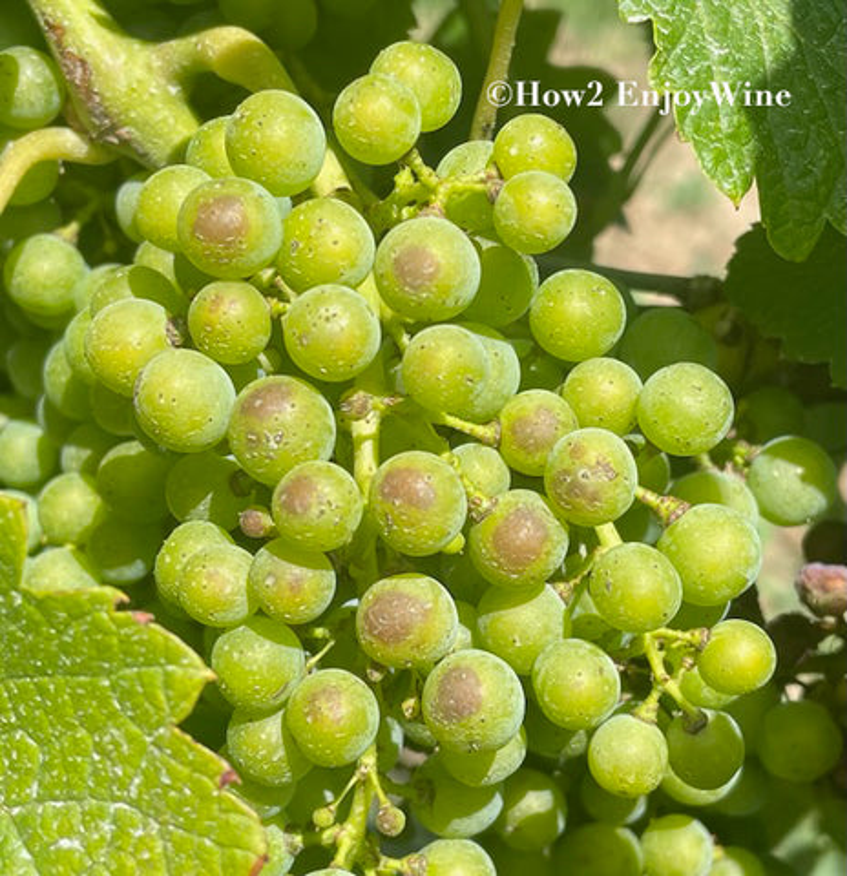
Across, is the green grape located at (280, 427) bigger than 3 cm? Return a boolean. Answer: false
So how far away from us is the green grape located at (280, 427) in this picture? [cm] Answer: 25.7
